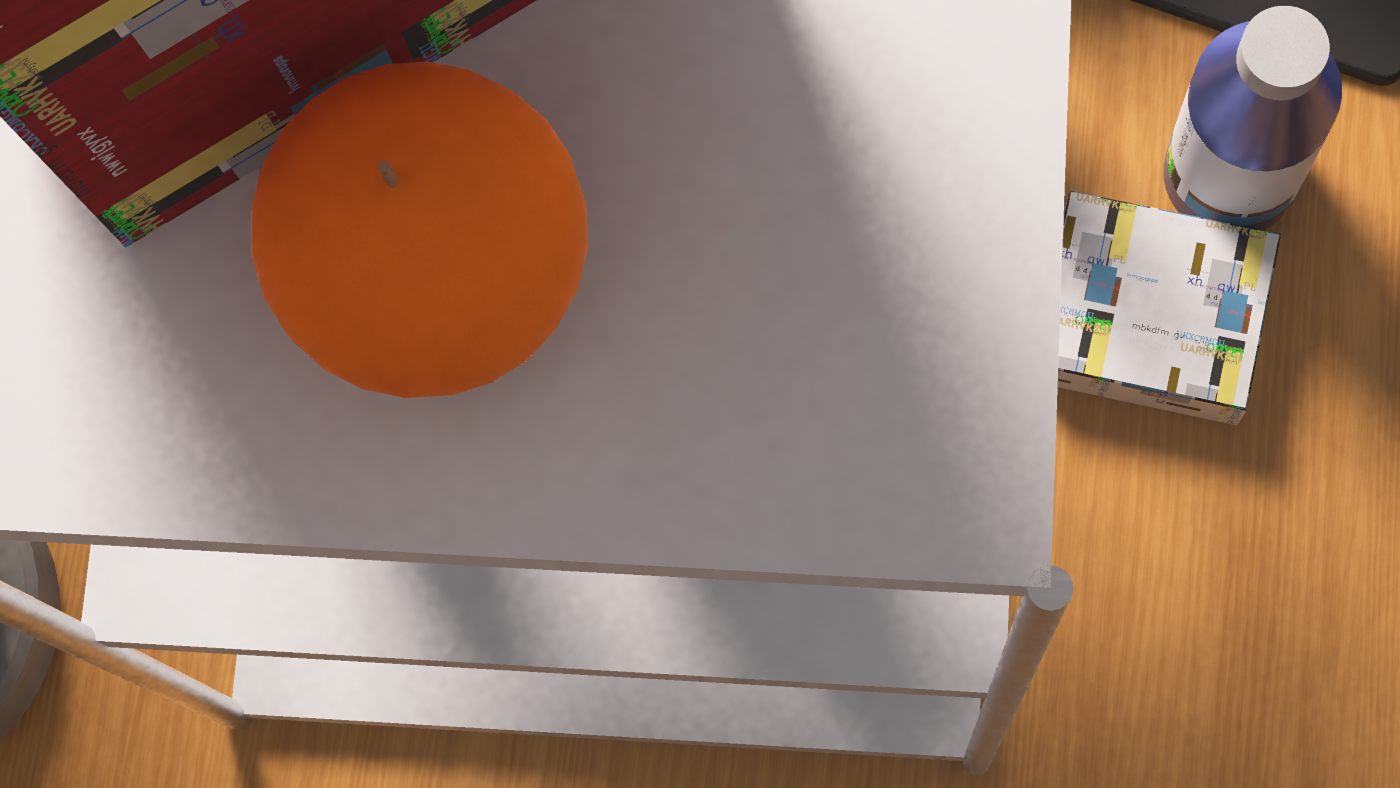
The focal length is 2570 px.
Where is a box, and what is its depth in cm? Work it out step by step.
Pixel: (1162, 306)
Opposite edges: (1136, 403), (1175, 212)
Size in pixels = sqrt((1175 - 1136)^2 + (403 - 212)^2) = 195 px
True size: about 7.5 cm
Distance = focal length * true size / size in pixels = 2570 * 7.5 / 195 = 98.8 cm
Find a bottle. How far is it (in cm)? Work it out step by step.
Pixel: (1253, 119)
Opposite edges: (1187, 92), (1324, 139)
Size in pixels = sqrt((1324 - 1187)^2 + (139 - 92)^2) = 145 px
True size: about 5.1 cm
Distance = focal length * true size / size in pixels = 2570 * 5.1 / 145 = 90.4 cm
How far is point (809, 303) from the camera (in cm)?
59.9
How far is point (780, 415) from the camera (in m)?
0.59
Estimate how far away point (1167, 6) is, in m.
1.03
